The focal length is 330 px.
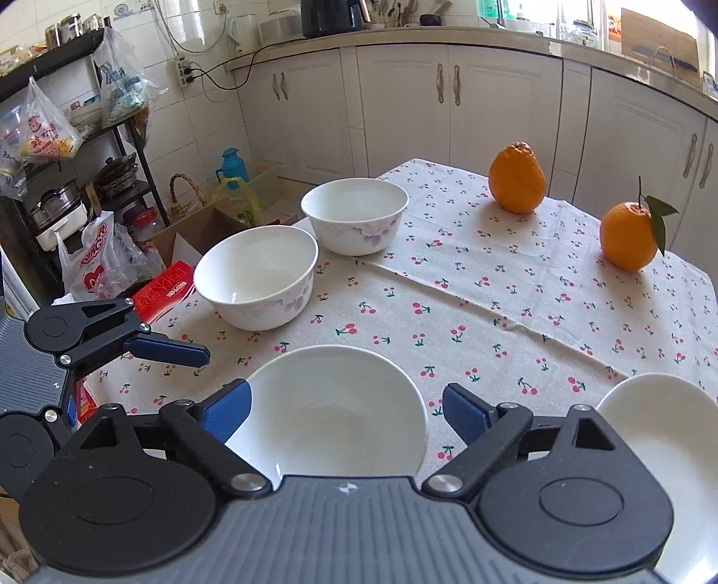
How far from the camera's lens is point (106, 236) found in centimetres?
88.8

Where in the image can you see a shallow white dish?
(668, 444)

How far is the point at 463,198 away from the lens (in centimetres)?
43.5

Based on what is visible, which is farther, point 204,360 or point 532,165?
point 532,165

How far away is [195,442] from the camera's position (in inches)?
2.76

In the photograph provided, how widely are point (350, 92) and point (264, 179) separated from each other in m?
0.71

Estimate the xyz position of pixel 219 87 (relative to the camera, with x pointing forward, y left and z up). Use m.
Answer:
(1.416, 0.685, 1.186)

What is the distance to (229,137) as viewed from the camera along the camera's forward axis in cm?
162.8

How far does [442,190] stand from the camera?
0.46 metres

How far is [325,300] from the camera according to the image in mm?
311

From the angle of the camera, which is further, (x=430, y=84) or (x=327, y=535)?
(x=430, y=84)

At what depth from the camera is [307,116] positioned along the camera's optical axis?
136.4cm

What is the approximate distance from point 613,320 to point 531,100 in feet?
2.79

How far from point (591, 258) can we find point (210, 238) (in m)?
1.08

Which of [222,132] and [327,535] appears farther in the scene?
[222,132]

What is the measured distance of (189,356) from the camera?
20.3 cm

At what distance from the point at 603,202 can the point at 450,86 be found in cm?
61.5

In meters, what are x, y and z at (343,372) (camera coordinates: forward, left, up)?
(0.189, 0.002, -0.036)
